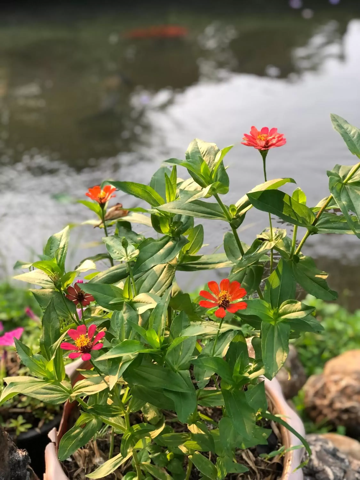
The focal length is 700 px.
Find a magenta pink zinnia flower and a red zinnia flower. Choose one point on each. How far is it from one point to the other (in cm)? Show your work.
Magenta pink zinnia flower: pixel (263, 138), depth ≈ 68.6 cm
Red zinnia flower: pixel (223, 297), depth ≈ 64.2 cm
Gap across the image ≈ 15.8 cm
Depth gap = 68.6 - 64.2 = 4.4 cm
Straight-line distance = sqrt(gap across the image^2 + depth gap^2) = sqrt(15.8^2 + 4.4^2) = 16.4 cm
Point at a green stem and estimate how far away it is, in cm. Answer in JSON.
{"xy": [105, 229], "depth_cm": 78.1}
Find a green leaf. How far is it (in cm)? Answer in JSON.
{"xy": [194, 207], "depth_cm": 66.6}
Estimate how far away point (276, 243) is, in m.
0.676
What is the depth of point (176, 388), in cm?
63.5
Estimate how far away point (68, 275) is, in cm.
69.3
